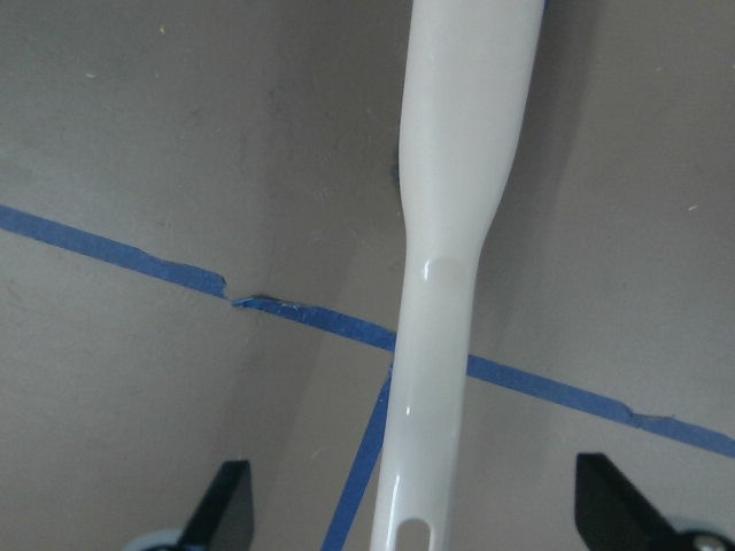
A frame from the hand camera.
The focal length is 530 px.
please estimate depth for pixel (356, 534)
25.7 cm

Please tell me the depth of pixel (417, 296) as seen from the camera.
16.6 cm

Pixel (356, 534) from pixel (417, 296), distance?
15.0 cm

